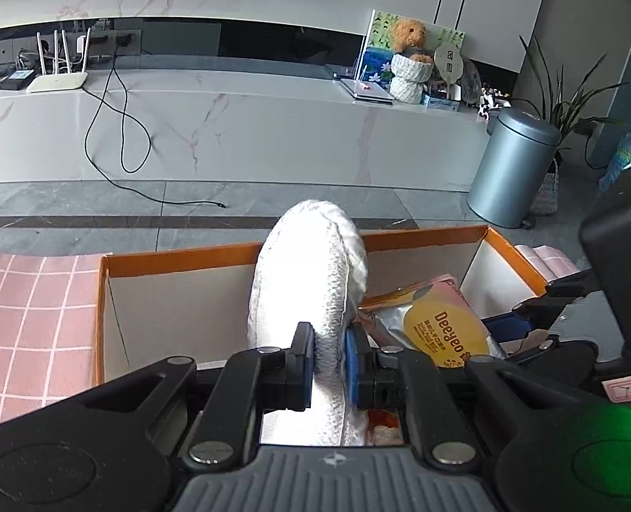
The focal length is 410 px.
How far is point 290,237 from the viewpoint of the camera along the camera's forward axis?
0.164m

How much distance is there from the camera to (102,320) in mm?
183

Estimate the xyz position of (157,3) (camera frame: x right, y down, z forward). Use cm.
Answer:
(-52.7, -81.4, 109.5)

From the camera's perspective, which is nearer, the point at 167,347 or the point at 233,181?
the point at 167,347

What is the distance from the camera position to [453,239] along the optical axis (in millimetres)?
311

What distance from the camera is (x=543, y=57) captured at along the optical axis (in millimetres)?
1484

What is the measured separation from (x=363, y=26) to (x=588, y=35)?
1.152 meters

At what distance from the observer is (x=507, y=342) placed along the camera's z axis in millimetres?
253

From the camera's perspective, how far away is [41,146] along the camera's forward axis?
105.3 cm

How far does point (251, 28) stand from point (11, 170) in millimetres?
940

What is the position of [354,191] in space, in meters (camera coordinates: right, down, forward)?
(0.133, -0.220, 1.407)

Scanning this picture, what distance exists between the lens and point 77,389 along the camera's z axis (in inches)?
9.97

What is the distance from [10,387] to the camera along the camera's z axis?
238mm

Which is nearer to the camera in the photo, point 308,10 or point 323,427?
point 323,427

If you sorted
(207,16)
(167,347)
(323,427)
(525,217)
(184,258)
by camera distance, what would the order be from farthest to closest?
(525,217)
(207,16)
(167,347)
(184,258)
(323,427)

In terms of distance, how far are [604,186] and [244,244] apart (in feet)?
7.871

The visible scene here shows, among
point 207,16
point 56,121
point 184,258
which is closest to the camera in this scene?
point 184,258

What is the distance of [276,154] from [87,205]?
24.23 inches

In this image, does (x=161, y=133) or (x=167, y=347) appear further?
(x=161, y=133)

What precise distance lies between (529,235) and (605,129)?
44.60 inches

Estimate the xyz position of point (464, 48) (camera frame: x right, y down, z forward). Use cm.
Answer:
(58.5, -81.7, 140.6)

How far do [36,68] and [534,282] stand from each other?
58.75 inches

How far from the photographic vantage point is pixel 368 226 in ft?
4.143
